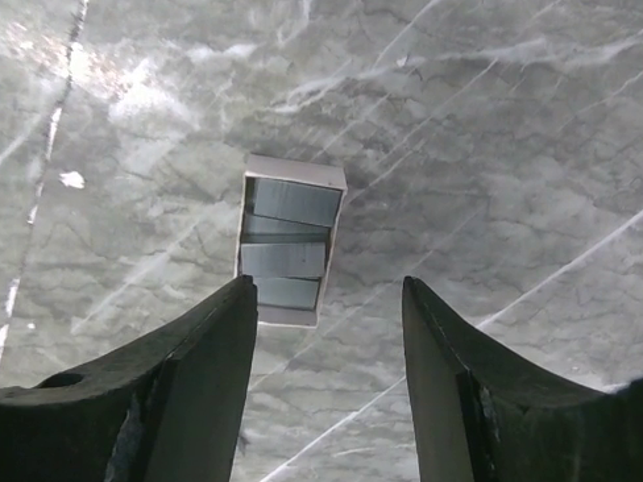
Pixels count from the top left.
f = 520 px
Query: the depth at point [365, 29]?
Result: The camera is 0.142 meters from point [365, 29].
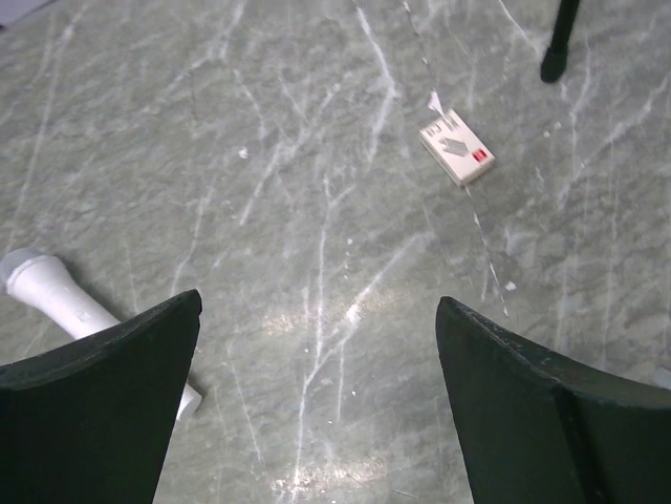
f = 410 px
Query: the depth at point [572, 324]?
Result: The camera is 0.286 meters from point [572, 324].
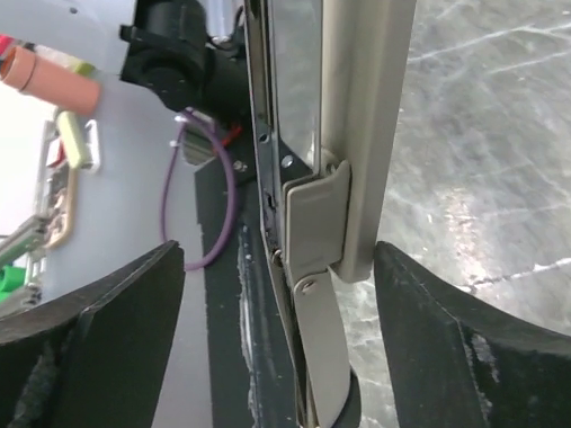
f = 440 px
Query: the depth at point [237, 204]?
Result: The camera is 0.446 meters from point [237, 204].
